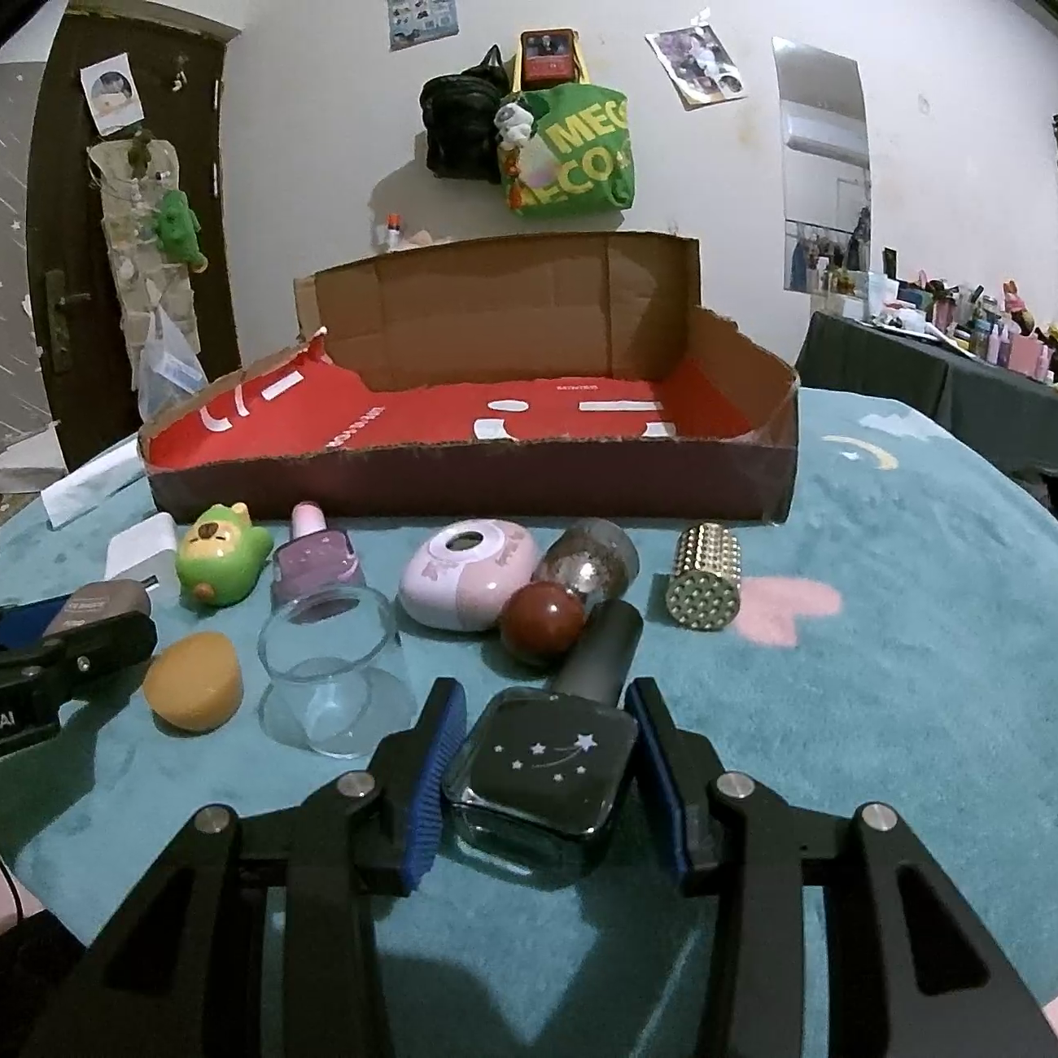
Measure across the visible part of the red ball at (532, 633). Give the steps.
Real span ≈ 2.5 cm
Edges: (514, 658), (567, 589)
Apparent span = √((567 - 514)² + (658 - 589)²) = 87 px
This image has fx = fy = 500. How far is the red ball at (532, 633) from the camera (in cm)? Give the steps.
Depth = focal length × real span / apparent span = 500 × 2.5 / 87 = 14.4 cm
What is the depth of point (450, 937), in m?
0.082
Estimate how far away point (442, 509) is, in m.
0.229
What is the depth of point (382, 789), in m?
0.073
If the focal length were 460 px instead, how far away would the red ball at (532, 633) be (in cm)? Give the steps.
Depth = focal length × real span / apparent span = 460 × 2.5 / 87 = 13.2 cm
